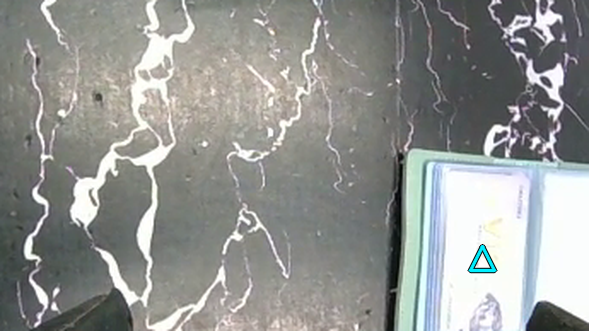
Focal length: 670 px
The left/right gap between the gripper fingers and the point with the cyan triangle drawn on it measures 8.0cm to the right.
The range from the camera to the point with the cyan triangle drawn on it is 35.4cm.
